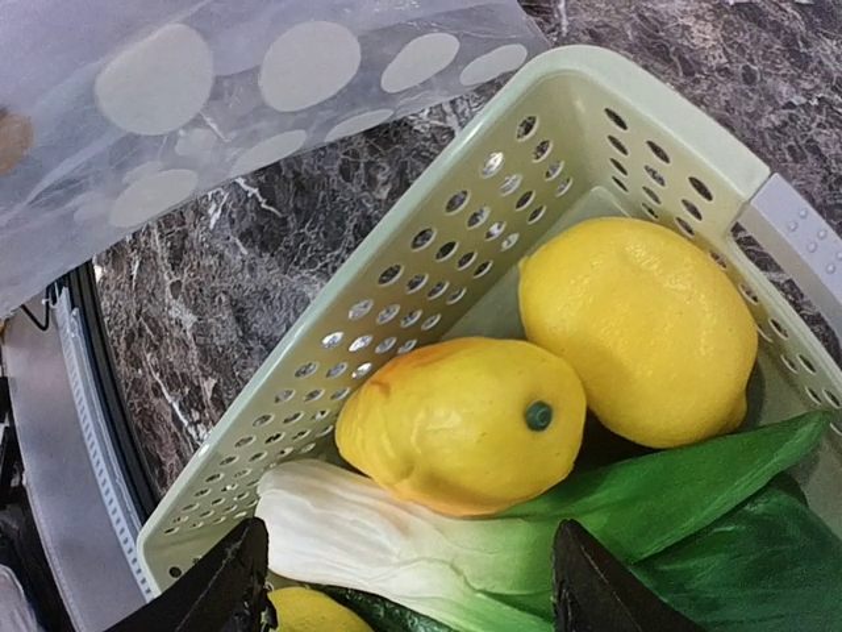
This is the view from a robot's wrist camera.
Query: Which appears later when sweeping across the photo from right to left, the leek at pixel (478, 576) or the food at pixel (621, 296)?
Result: the leek
Query: If this photo were flipped horizontally, which side of the yellow lemon at pixel (305, 611) would the food at pixel (621, 296) appear on, right or left?
Result: left
Query: Of the two ends of the x-interval covering the leek at pixel (478, 576) and the yellow lemon at pixel (305, 611), which, right or left, is set by the leek at pixel (478, 576)?
Result: right
